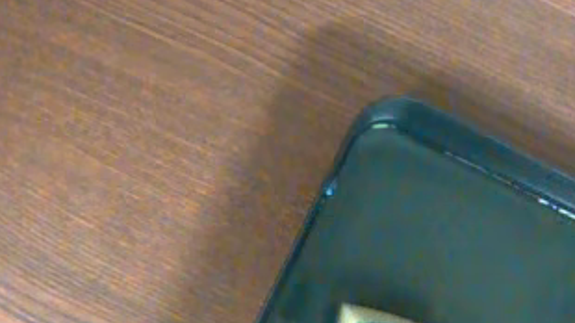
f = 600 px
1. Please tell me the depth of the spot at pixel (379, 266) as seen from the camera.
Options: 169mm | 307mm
307mm
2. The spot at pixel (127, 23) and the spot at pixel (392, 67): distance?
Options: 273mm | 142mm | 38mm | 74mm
142mm
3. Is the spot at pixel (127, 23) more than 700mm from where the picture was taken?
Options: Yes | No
No
